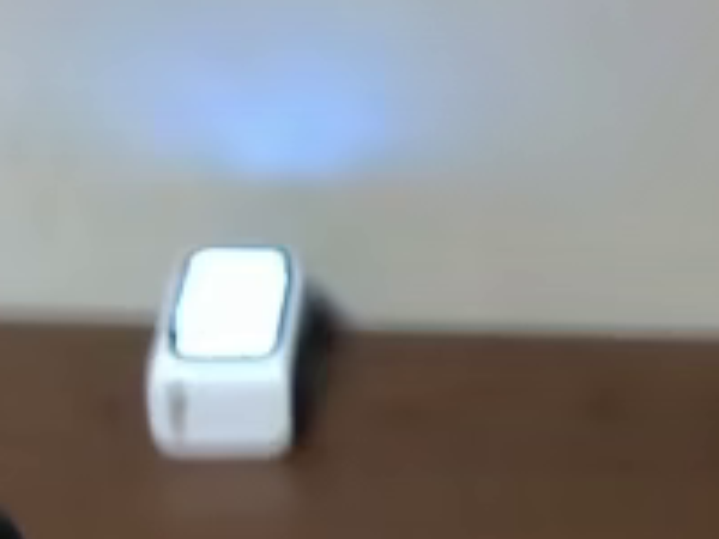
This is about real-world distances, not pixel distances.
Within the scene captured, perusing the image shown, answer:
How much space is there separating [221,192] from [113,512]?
23.7 centimetres

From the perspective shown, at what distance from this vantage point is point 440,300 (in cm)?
88.5

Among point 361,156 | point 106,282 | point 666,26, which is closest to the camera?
point 666,26

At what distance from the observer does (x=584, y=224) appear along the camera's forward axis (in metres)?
0.833

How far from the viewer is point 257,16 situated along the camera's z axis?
806 millimetres

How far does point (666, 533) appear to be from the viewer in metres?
0.684

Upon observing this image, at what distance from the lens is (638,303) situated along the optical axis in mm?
856

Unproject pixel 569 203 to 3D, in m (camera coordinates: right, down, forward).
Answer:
(0.152, -0.047, 0.827)

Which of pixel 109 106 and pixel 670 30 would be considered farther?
pixel 109 106

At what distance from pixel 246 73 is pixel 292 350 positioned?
0.197m

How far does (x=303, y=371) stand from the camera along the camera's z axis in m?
0.860

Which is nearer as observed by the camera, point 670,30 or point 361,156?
point 670,30

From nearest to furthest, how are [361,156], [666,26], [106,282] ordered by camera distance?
1. [666,26]
2. [361,156]
3. [106,282]

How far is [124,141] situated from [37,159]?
0.217ft

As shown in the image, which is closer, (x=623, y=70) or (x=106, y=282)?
(x=623, y=70)

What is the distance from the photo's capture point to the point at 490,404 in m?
0.809

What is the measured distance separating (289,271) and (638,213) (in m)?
0.247

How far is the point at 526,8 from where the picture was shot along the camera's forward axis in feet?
2.514

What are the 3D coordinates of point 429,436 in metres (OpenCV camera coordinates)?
(0.050, 0.109, 0.785)

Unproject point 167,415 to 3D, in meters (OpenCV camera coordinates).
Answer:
(-0.113, 0.088, 0.773)

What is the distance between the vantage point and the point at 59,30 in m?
0.839

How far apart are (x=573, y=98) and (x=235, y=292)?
260mm

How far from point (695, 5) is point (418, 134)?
0.699 feet
